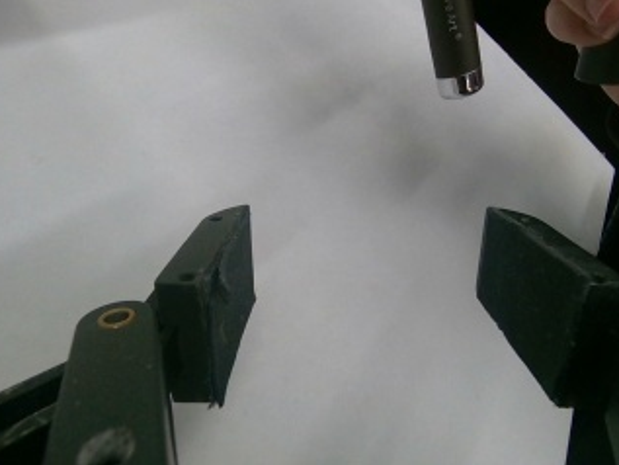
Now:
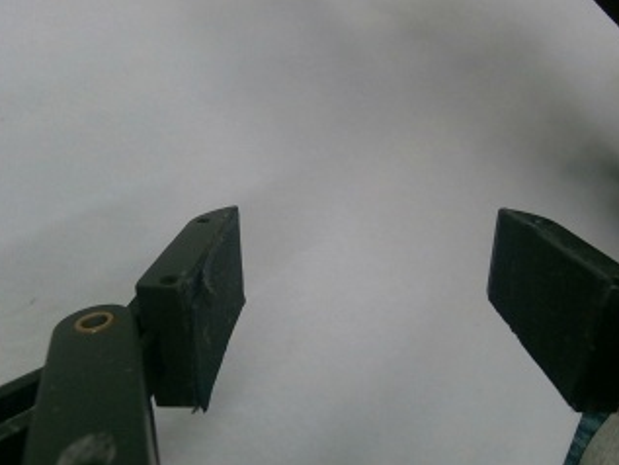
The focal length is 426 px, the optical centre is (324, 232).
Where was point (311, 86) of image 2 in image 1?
[39, 279]
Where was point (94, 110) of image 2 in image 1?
out of view
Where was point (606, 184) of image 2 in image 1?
hidden
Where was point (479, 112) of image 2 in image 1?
[351, 241]
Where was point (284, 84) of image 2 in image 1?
out of view
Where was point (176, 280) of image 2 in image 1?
on the gripper
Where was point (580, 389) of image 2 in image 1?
on the gripper
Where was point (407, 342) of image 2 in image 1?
out of view
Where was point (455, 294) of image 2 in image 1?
out of view
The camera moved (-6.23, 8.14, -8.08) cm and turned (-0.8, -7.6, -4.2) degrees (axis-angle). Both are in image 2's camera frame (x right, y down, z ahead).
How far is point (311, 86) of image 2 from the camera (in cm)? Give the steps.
In image 1: (39, 279)
Lens distortion: small
Without the rotation = (39, 279) rotated by (0.8, 7.6, 4.2) degrees = (113, 252)
Disparity in x = 113 - 311 = -198 px
Pixels from centre = 113 - 324 = -211 px
Depth = (focal length * move right - pixels from centre * move ahead) / disparity = (426 * (-6.23) - (-211) * (-8.08)) / (-198) = (-2653.98 - 1704.88) / (-198) = -4358.86 / (-198) = 22.0 cm
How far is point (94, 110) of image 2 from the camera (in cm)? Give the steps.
In image 1: out of view, so can't triangulate
Estimated depth ≈ 16.1 cm
